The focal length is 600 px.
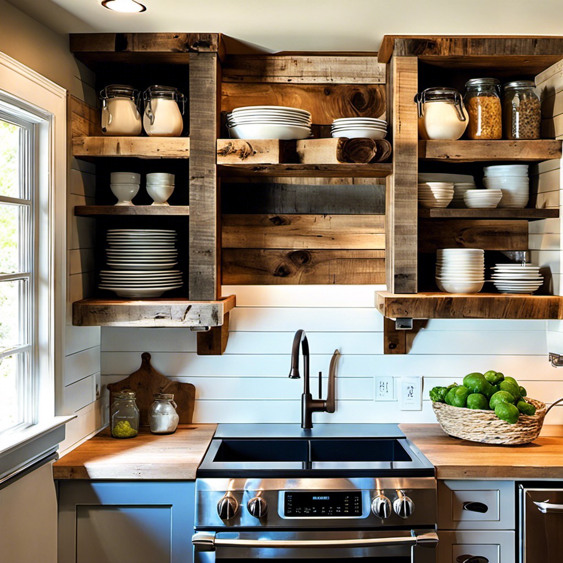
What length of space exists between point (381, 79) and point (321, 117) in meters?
0.29

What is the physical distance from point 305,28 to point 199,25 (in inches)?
14.5

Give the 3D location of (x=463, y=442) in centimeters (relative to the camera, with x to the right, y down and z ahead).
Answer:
(67, 59, 221)

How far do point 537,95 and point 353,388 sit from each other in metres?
1.35

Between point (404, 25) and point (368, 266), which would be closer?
point (404, 25)

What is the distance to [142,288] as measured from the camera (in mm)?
2205

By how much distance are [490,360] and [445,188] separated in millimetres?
761

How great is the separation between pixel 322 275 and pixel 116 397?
951 mm

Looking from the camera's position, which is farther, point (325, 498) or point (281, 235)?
point (281, 235)

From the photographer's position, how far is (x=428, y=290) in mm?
2359

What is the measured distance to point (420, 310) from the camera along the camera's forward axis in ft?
7.07

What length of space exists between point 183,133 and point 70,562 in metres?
1.62

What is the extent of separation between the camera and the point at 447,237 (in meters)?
2.46

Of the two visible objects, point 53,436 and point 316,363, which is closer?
point 53,436

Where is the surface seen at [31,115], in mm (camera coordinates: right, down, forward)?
(-785, -523, 1896)

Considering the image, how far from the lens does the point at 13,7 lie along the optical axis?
1816 mm

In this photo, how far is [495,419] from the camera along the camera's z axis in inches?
84.0

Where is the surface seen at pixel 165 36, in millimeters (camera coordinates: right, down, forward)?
(-416, -881, 2170)

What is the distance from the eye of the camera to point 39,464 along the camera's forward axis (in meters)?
1.86

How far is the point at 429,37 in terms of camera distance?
7.16 ft

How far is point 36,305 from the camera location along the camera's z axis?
199 cm
